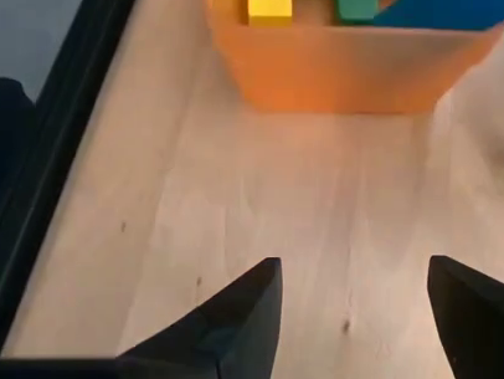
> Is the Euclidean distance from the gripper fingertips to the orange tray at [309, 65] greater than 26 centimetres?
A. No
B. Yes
A
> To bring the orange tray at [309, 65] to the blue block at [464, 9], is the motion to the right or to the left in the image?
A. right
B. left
A
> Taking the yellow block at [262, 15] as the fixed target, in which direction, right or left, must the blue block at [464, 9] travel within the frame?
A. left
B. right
A
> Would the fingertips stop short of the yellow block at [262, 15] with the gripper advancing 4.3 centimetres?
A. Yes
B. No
A
